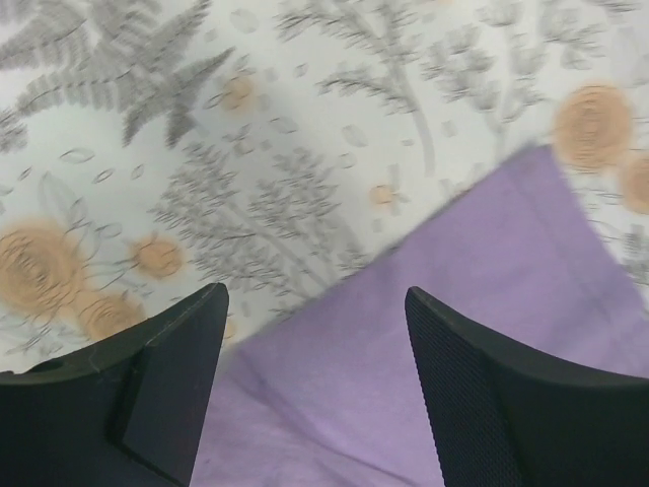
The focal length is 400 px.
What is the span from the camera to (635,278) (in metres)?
0.20

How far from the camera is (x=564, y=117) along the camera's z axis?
181 millimetres

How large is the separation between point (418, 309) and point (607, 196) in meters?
0.13

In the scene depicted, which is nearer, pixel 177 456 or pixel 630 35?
pixel 177 456

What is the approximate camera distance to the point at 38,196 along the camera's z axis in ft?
0.57

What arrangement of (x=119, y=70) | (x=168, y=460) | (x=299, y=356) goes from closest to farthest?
(x=168, y=460) → (x=119, y=70) → (x=299, y=356)

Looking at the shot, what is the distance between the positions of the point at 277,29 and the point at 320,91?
0.03 metres

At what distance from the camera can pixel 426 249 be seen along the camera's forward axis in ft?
0.62

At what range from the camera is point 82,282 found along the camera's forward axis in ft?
0.60

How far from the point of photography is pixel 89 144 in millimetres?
171

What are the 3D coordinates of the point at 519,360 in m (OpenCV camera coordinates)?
(0.040, 0.022, 0.078)

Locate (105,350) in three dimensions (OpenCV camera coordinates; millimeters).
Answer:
(-45, 22, 84)

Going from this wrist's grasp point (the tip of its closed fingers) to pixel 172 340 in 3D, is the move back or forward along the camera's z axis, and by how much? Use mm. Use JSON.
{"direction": "back", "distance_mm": 52}

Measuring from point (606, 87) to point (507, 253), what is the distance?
0.285 ft

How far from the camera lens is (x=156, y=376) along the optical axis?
0.09 metres

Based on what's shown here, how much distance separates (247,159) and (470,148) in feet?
0.33

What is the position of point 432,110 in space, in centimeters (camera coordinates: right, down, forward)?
(5.2, -6.1, 17.7)

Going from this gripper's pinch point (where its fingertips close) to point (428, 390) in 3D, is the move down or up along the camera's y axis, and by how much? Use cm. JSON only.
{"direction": "down", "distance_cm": 2.4}

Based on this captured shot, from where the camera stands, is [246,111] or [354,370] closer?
[246,111]

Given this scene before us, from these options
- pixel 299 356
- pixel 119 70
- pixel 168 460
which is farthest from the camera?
pixel 299 356

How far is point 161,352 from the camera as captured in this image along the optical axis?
91 millimetres

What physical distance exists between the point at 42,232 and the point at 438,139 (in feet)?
0.60

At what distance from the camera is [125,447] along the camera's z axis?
74 millimetres

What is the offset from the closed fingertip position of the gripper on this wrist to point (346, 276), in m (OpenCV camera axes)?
(0.015, -0.004, 0.040)

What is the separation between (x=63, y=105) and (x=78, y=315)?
0.308 feet

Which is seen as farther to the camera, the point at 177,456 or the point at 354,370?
the point at 354,370

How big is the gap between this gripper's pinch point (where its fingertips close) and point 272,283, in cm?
4.3
